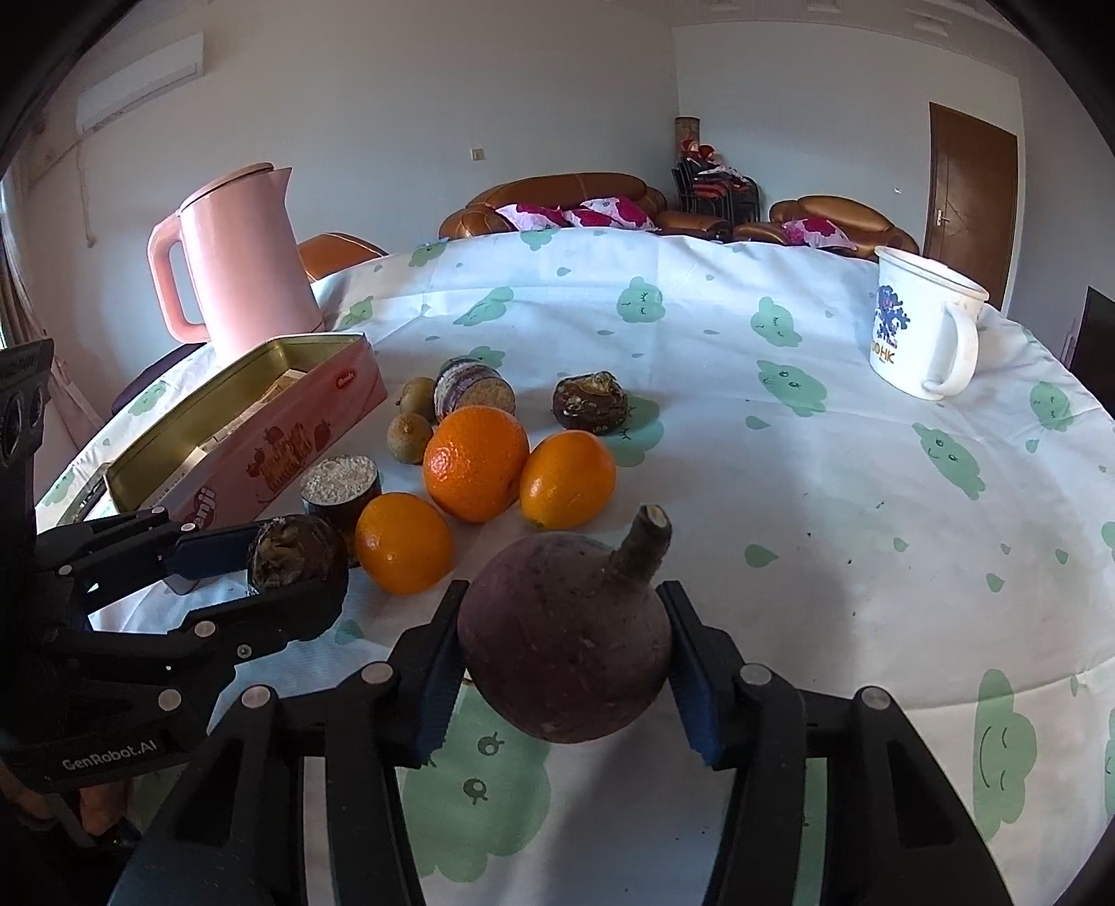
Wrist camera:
1. how long the stubby stem is (millimetres)?
15 mm
2. What's the camera's distance to the stubby stem (millimetres)?
83 mm
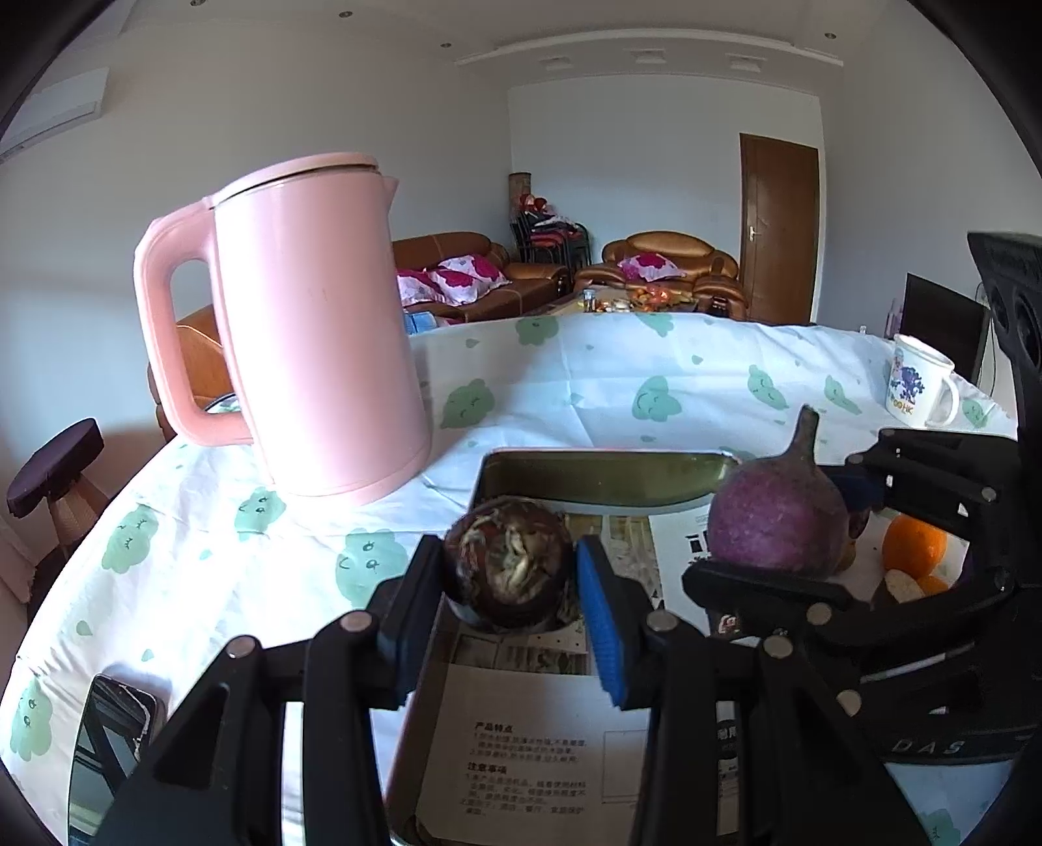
3. What's the camera's distance to the dark brown fruit near x=508, y=550 (millimetres)?
103 mm
